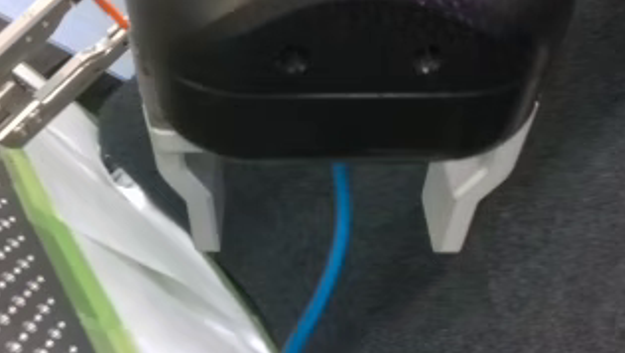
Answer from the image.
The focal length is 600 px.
Camera-to-point (x=74, y=30) range?
(A) 1339 mm (B) 903 mm (C) 609 mm
(B) 903 mm
Point (x=397, y=235) to point (x=137, y=296), how far?
(A) 256 mm (B) 379 mm
(B) 379 mm
How far away does point (x=183, y=203) sit from the point where this was shot?
(A) 906 mm (B) 635 mm (C) 1292 mm (D) 1844 mm
(A) 906 mm
Give me the range from the camera to point (x=137, y=296).
(A) 368 mm (B) 518 mm
(B) 518 mm
Guess how far point (x=397, y=235) is from the lens.
(A) 788 mm (B) 418 mm (C) 1487 mm
(A) 788 mm
If you measured from the camera, would point (x=34, y=314) or point (x=616, y=296) be closer?
(A) point (x=616, y=296) (B) point (x=34, y=314)
(B) point (x=34, y=314)
depth of point (x=14, y=338)
(A) 447 mm (B) 218 mm (C) 312 mm (D) 639 mm
(C) 312 mm
how far is point (x=616, y=296) from point (x=34, y=314) in real life
(A) 1359 mm (B) 850 mm (C) 531 mm
(C) 531 mm
